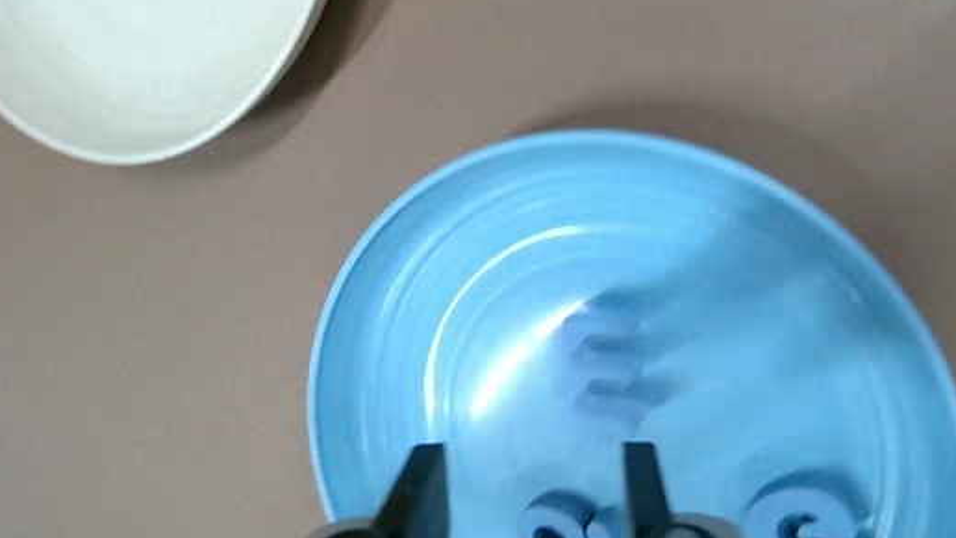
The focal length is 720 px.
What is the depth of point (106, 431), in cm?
30.8
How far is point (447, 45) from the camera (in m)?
0.23
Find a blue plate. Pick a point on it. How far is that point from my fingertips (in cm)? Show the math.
Where the fingertips would meet: at (532, 477), depth ~ 16.4 cm
Blue plate: at (578, 292), depth ~ 21.8 cm
Forward = object depth - fingertip depth = 21.8 - 16.4 = 5.4 cm
Right of the fingertips ~ 1.0 cm
Down from the fingertips ~ -3.7 cm
Straight-line distance = sqrt(forward**2 + right**2 + down**2) = sqrt(5.4**2 + 1.0**2 + (-3.7)**2) = 6.6 cm
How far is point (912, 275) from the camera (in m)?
0.20
